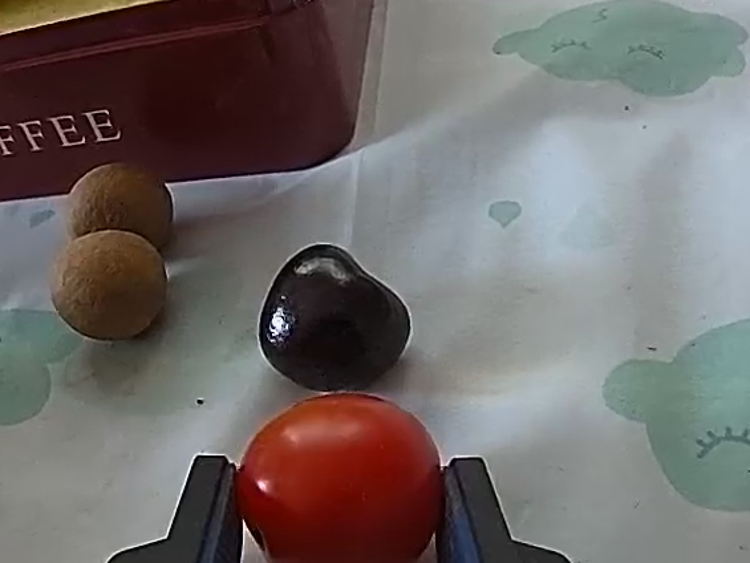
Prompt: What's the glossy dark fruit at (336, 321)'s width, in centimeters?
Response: approx. 2.7 cm

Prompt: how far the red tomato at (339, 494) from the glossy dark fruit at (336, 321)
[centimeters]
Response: approx. 4.2 cm

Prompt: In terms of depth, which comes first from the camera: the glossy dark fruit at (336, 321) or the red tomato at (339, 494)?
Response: the red tomato

